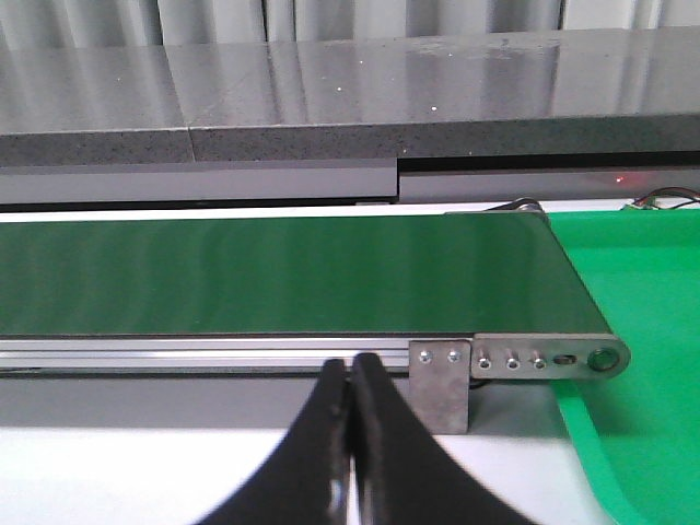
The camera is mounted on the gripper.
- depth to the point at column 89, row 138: 23.0 in.
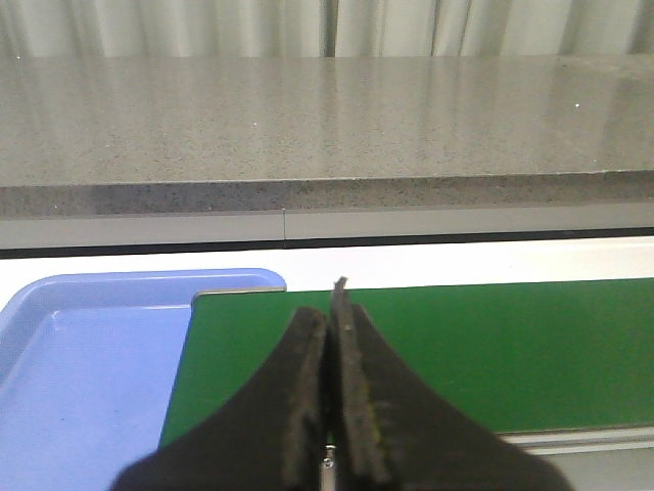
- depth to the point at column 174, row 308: 20.2 in.
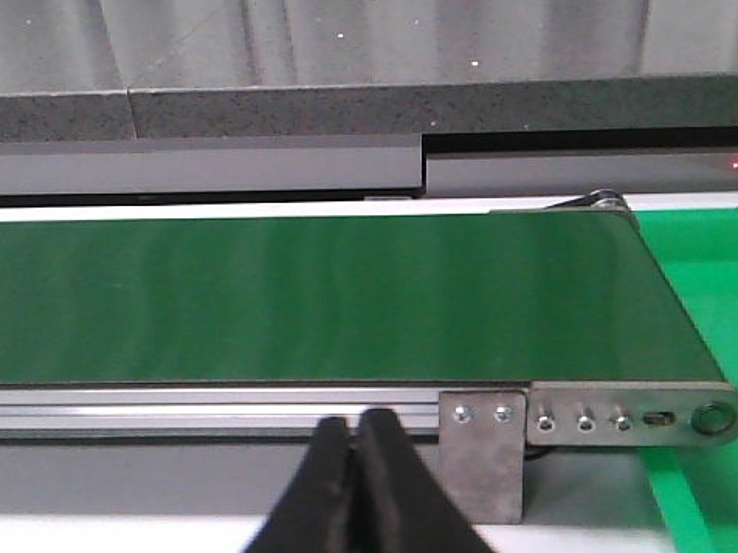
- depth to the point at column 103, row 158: 23.7 in.
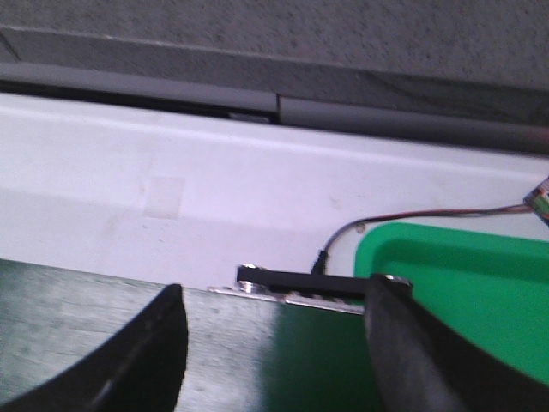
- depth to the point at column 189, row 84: 14.9 in.
